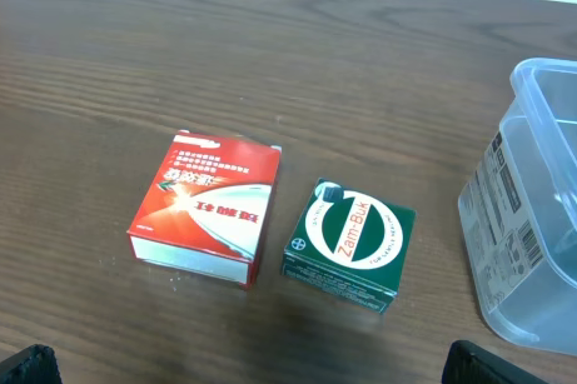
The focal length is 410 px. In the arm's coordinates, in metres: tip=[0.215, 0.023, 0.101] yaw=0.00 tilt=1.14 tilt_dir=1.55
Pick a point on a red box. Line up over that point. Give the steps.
Red box: at (198, 220)
Going straight down, the gripper lands: below the picture
Offset right in the picture ≈ -0.019 m
Offset up in the picture ≈ 0.109 m
Picture right, in the arm's axes = (cos(yaw), sin(yaw)) = (cos(0.00), sin(0.00)) = (1.000, 0.000)
Picture up, in the arm's axes = (-sin(yaw), cos(yaw)) = (0.000, 1.000)
Move = offset right * picture right + offset up * picture up = -0.019 * (1.000, 0.000) + 0.109 * (0.000, 1.000) = (-0.019, 0.109) m
Goal = tip + move = (0.215, 0.023) + (-0.019, 0.109) = (0.196, 0.132) m
Distance to move = sqrt((-0.019)^2 + 0.109^2) = 0.111 m
Lined up before moving (within 0.02 m)? 0.111 >= 0.02, so no
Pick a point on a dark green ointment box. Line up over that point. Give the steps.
Dark green ointment box: at (348, 243)
Going straight down, the gripper lands: below the picture
Offset right in the picture ≈ 0.064 m
Offset up in the picture ≈ 0.099 m
Picture right, in the arm's axes = (cos(yaw), sin(yaw)) = (cos(0.00), sin(0.00)) = (1.000, 0.000)
Picture up, in the arm's axes = (-sin(yaw), cos(yaw)) = (0.000, 1.000)
Move = offset right * picture right + offset up * picture up = 0.064 * (1.000, 0.000) + 0.099 * (0.000, 1.000) = (0.064, 0.099) m
Goal = tip + move = (0.215, 0.023) + (0.064, 0.099) = (0.279, 0.122) m
Distance to move = sqrt(0.064^2 + 0.099^2) = 0.118 m
Lined up before moving (within 0.02 m)? 0.118 >= 0.02, so no
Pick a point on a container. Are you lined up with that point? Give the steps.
Container: at (548, 197)
Going straight down, the gripper lands: below the picture
Offset right in the picture ≈ 0.131 m
Offset up in the picture ≈ 0.082 m
Picture right, in the arm's axes = (cos(yaw), sin(yaw)) = (cos(0.00), sin(0.00)) = (1.000, 0.000)
Picture up, in the arm's axes = (-sin(yaw), cos(yaw)) = (0.000, 1.000)
Move = offset right * picture right + offset up * picture up = 0.131 * (1.000, 0.000) + 0.082 * (0.000, 1.000) = (0.131, 0.082) m
Goal = tip + move = (0.215, 0.023) + (0.131, 0.082) = (0.346, 0.105) m
Distance to move = sqrt(0.131^2 + 0.082^2) = 0.155 m
Lined up (within 0.02 m)? 0.155 >= 0.02, so no
